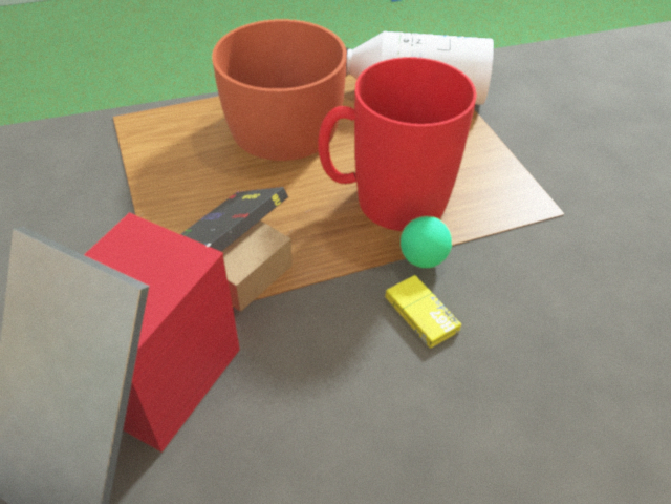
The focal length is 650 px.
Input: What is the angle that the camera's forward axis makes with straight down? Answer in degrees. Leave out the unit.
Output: 42
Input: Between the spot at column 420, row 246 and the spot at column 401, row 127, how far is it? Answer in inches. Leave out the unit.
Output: 3.8
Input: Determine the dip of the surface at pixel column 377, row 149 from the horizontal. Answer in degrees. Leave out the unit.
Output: 89
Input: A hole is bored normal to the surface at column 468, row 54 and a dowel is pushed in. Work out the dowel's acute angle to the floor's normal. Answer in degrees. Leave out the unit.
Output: 28
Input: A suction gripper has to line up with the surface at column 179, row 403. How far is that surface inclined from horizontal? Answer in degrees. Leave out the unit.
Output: 90
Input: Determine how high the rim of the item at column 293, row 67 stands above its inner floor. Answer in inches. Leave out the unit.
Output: 3.3
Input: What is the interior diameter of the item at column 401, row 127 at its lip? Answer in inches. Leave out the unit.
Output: 3.6
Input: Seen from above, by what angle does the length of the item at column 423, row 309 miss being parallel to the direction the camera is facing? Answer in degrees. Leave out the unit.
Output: 33
